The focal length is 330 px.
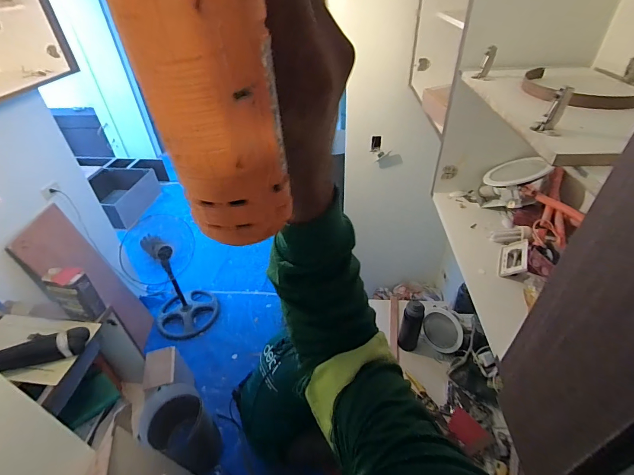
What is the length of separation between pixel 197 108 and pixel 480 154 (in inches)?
44.33

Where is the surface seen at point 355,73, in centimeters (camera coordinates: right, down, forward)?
(21.5, -90.3, 181.8)

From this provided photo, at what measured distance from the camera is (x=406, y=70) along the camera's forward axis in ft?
5.245

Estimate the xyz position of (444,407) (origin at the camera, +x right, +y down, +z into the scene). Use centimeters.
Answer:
(44.5, 59.8, 115.6)

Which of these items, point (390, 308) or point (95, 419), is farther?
point (95, 419)

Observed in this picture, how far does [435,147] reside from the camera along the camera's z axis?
1119mm

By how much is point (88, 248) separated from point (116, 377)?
80.5 centimetres

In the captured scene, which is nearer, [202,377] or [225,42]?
[225,42]

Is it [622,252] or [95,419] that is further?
[95,419]

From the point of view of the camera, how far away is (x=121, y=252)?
2.204 m

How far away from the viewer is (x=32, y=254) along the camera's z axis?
1.773 meters

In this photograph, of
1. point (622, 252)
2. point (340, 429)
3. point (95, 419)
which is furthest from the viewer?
point (95, 419)

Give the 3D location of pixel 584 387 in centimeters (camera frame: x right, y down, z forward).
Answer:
(32.7, 18.3, 40.2)

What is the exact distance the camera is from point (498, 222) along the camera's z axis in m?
1.018

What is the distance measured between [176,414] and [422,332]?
1.296m

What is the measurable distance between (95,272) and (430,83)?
7.433 feet

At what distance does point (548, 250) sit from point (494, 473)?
0.715 m

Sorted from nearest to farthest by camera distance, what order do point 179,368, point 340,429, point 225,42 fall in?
1. point 225,42
2. point 340,429
3. point 179,368

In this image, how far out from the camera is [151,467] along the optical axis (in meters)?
1.190

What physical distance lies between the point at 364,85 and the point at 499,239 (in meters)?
1.264

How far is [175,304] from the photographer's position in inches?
103.73

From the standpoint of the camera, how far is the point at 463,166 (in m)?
1.105

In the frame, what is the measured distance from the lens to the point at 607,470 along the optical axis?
1.220 ft
